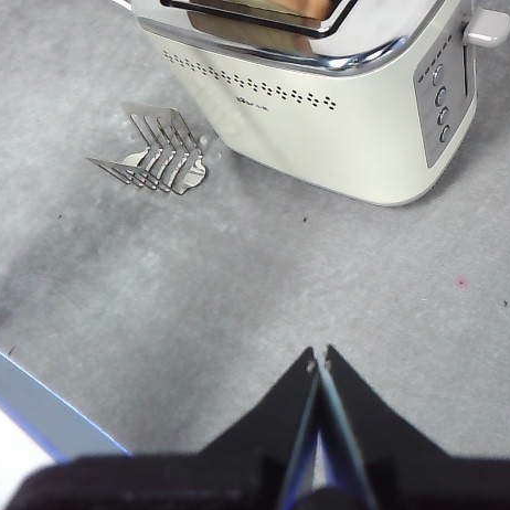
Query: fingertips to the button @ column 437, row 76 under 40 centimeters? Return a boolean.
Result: True
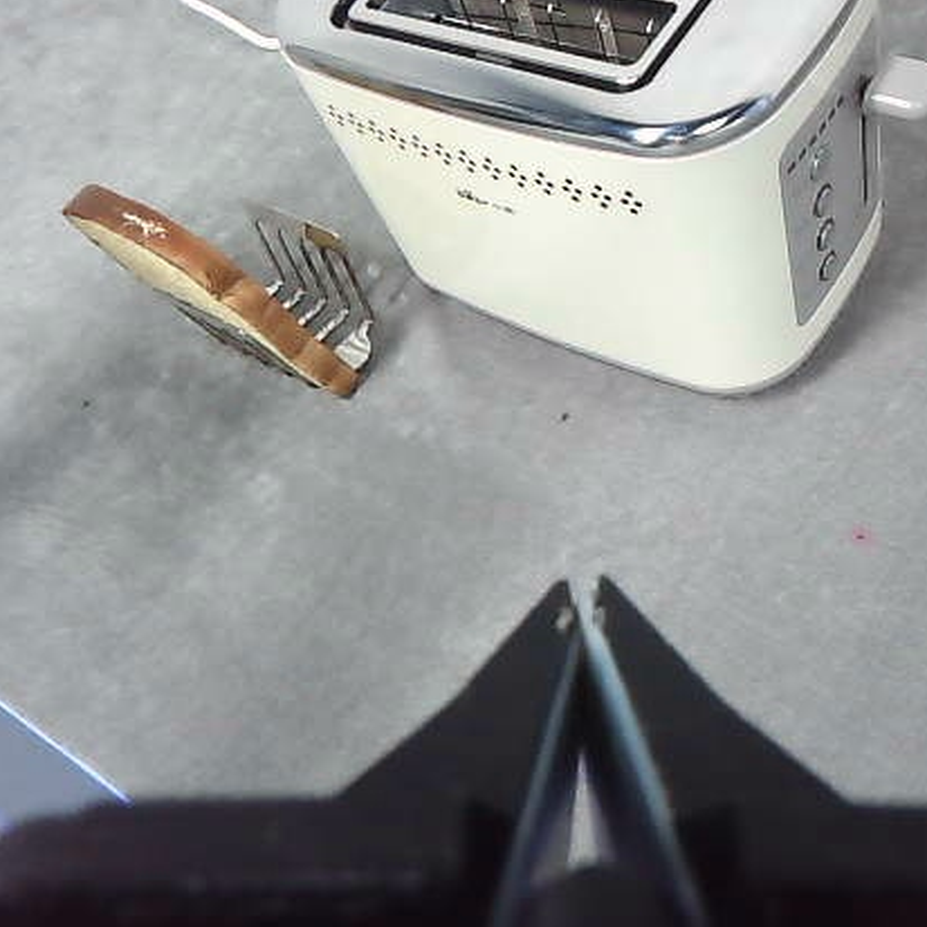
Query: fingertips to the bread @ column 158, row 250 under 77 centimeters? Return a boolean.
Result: True
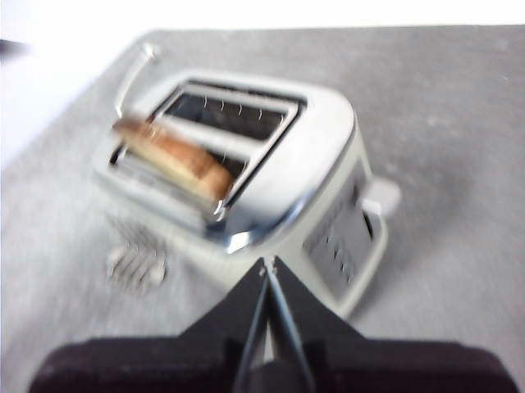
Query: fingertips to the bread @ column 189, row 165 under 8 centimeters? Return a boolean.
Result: False
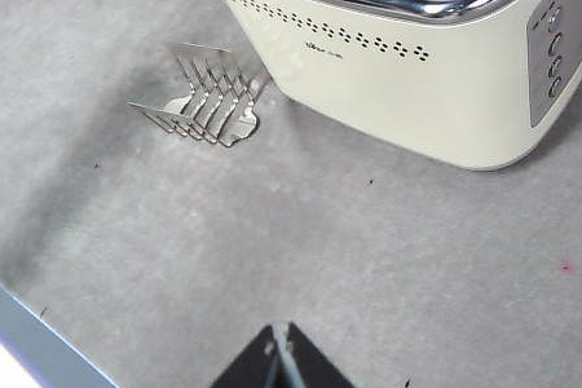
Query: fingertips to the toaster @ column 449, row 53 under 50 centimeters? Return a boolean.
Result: True
